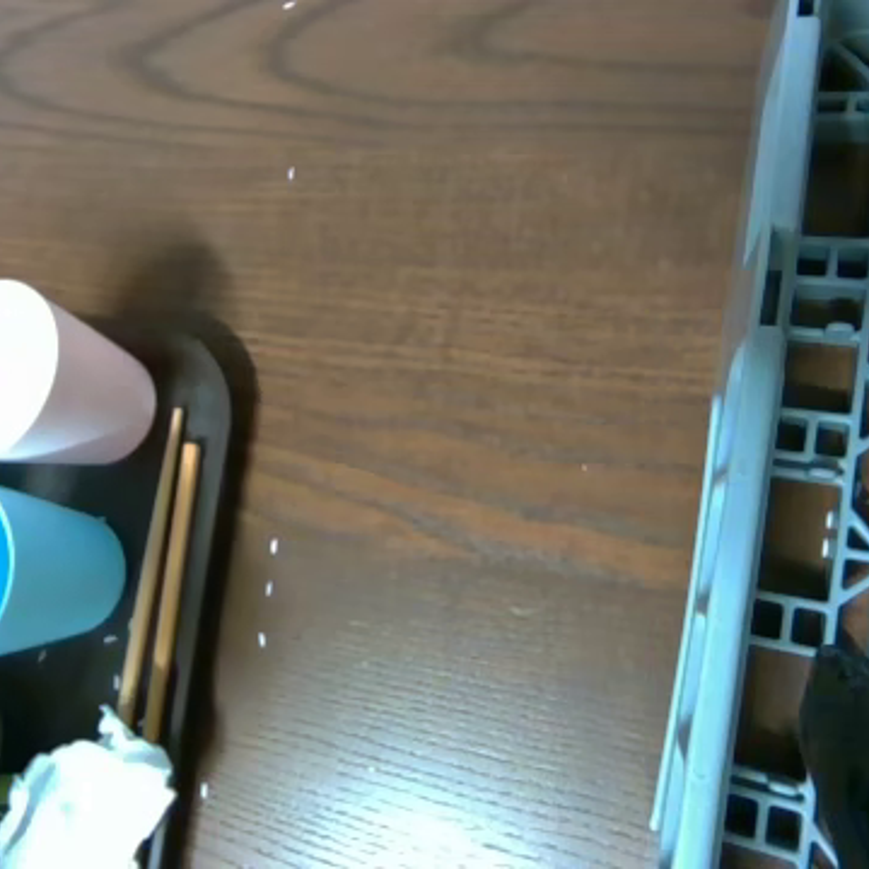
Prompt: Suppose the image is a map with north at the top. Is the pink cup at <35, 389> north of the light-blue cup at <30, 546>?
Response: Yes.

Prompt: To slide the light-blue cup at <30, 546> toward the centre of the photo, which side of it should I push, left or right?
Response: Left.

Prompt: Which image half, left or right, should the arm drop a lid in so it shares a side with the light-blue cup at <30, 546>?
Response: Left.

